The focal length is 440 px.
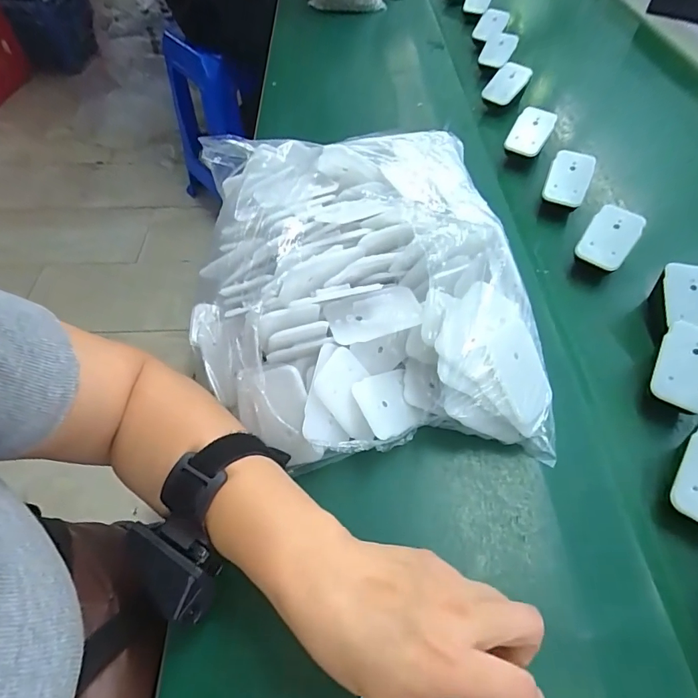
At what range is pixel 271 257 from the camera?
0.331 m

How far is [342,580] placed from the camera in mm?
217

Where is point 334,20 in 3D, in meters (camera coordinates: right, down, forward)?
(-0.026, -0.597, 0.796)

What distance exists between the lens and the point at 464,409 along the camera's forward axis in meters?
0.303

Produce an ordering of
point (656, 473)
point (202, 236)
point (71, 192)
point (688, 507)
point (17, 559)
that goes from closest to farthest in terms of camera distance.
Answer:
point (17, 559)
point (688, 507)
point (656, 473)
point (202, 236)
point (71, 192)

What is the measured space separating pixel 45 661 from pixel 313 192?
328 millimetres

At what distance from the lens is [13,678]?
0.174 metres

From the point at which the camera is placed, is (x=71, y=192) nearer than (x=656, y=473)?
No

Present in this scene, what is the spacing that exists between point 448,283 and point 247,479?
20.4cm

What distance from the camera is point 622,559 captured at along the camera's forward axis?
28.0cm

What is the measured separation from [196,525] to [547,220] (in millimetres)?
446

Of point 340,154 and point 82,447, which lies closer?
point 82,447

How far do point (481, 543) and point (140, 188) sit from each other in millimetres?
1743

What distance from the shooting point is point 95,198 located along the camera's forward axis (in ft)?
5.214

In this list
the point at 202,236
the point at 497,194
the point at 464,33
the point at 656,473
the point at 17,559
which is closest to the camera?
the point at 17,559

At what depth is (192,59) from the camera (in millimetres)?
1089

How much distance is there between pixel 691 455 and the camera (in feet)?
0.948

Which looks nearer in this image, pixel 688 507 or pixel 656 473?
pixel 688 507

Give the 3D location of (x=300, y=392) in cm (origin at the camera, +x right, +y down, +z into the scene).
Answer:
(-3.3, 3.0, 30.0)

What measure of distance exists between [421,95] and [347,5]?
0.619ft

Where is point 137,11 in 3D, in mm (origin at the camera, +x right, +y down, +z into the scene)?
(-705, -1124, 1460)

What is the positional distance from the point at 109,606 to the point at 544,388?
13.21 inches

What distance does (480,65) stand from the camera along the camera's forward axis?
2.065 ft
